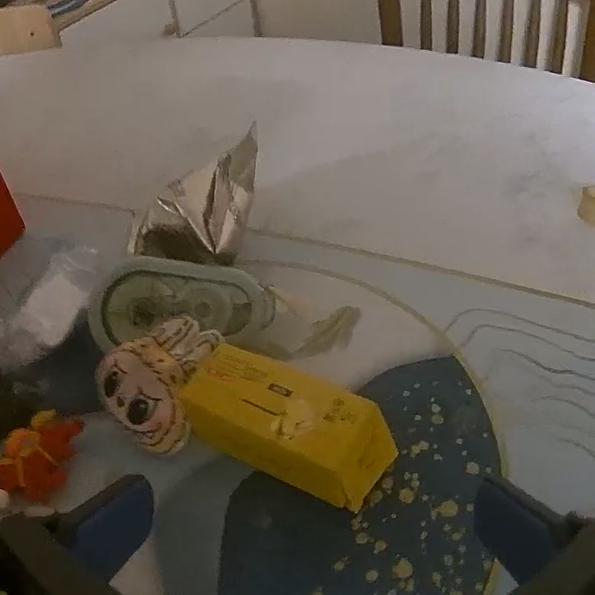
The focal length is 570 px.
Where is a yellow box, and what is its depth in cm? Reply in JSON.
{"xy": [297, 427], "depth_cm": 19.7}
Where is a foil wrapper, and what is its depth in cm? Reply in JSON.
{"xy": [196, 220], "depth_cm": 25.8}
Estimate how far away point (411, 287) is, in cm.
28.3
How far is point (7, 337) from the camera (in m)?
0.245
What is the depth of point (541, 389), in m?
0.235
